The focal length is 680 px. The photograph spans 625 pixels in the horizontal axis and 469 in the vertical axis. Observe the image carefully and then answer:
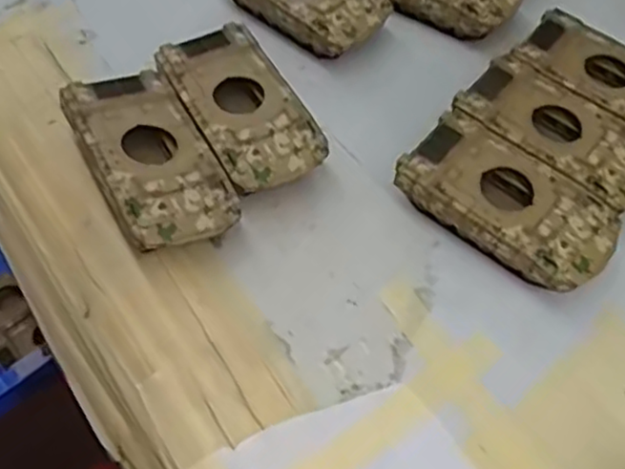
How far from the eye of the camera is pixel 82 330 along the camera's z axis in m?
0.283

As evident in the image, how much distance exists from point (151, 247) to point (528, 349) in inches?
6.46

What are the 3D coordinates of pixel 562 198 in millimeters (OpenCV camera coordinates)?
(113, -16, 306)

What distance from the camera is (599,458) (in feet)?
0.874

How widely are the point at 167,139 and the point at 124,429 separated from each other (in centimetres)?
12.7

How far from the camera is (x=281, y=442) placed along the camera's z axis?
0.261 metres

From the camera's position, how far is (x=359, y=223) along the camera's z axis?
1.059 ft

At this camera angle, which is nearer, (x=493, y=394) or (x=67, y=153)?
(x=493, y=394)

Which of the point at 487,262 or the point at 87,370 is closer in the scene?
the point at 87,370

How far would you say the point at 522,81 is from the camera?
344 mm

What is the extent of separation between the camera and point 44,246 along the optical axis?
30.9 cm

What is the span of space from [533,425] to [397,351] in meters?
0.061

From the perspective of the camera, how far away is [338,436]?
0.867 ft

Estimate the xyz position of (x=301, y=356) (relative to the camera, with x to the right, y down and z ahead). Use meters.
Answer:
(-0.005, 0.051, 0.284)

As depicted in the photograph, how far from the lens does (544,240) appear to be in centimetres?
29.4

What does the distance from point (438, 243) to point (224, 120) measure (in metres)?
0.115

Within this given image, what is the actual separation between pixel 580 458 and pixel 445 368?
61 millimetres

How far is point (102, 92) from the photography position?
1.031ft

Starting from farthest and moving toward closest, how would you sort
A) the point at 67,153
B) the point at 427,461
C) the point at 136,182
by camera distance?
the point at 67,153
the point at 136,182
the point at 427,461

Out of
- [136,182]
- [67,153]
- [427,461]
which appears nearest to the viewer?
[427,461]

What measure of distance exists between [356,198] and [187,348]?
110 millimetres

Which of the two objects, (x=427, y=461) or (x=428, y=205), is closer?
(x=427, y=461)

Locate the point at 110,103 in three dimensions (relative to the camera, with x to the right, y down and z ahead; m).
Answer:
(-0.092, -0.060, 0.312)
